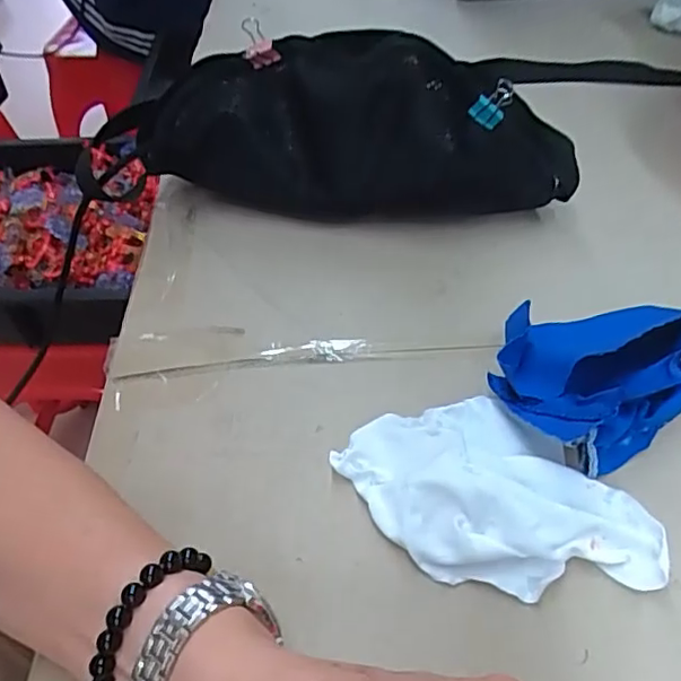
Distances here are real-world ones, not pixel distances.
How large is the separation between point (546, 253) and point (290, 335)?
0.170 m

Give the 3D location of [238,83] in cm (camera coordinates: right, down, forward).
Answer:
(-6.5, -16.4, 40.7)

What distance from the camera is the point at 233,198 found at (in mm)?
460

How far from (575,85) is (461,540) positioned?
0.440 metres

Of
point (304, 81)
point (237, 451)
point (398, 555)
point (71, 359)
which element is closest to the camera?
point (398, 555)

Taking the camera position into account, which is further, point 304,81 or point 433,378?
point 304,81

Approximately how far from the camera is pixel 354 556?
0.914 feet

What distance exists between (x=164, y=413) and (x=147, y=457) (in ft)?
0.090

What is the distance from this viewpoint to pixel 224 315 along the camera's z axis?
1.235ft

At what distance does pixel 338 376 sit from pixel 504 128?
0.196 meters

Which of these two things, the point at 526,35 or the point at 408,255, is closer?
the point at 408,255

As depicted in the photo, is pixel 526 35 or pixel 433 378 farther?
pixel 526 35

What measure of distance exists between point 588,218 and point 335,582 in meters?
0.289

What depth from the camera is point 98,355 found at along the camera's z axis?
700 millimetres

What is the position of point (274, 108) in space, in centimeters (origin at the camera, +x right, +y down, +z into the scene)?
(-4.2, -15.0, 41.5)

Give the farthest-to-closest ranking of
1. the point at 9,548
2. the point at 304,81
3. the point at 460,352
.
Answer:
the point at 304,81, the point at 460,352, the point at 9,548

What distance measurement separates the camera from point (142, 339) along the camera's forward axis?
1.240ft

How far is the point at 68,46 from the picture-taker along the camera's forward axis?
3.911 feet

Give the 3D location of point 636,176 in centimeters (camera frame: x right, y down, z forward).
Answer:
(21.0, -11.6, 45.3)

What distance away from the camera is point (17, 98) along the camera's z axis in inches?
49.34

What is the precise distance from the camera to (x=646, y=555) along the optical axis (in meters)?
0.265

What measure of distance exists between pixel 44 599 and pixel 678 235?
409mm

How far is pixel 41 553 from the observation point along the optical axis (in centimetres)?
23.8
